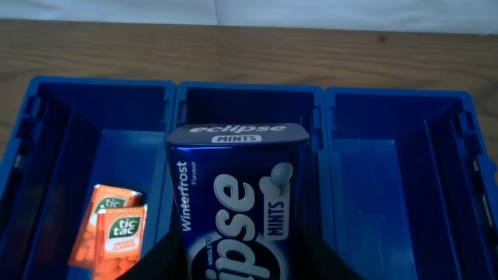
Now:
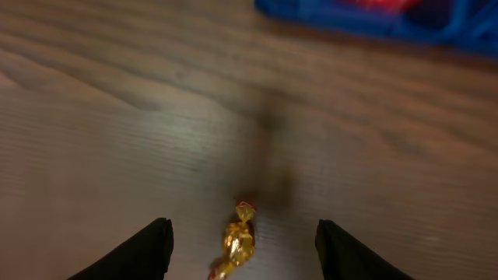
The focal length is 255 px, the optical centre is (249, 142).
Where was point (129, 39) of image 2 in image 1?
out of view
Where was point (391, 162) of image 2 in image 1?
out of view
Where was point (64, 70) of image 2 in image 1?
out of view
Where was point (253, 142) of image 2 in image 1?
out of view
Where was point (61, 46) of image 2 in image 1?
out of view
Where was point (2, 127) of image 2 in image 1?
out of view
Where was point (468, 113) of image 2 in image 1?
out of view
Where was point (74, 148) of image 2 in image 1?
out of view
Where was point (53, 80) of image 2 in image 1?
out of view
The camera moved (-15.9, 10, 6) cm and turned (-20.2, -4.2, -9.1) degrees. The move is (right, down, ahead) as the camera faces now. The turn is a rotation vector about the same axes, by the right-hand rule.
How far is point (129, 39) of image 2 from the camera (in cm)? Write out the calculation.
Same point in image 1: out of view, so can't triangulate
Depth by eye ≈ 19.2 cm
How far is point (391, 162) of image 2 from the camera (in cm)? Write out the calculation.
Same point in image 1: out of view, so can't triangulate
Depth by eye ≈ 18.8 cm
